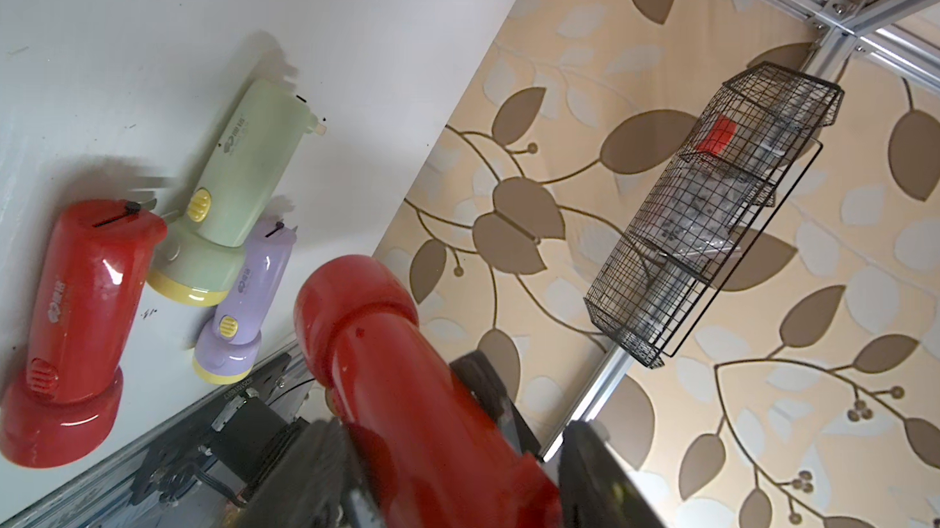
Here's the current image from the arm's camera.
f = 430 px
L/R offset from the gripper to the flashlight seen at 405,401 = left 0.5 in
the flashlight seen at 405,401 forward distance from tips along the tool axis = 0.9 in
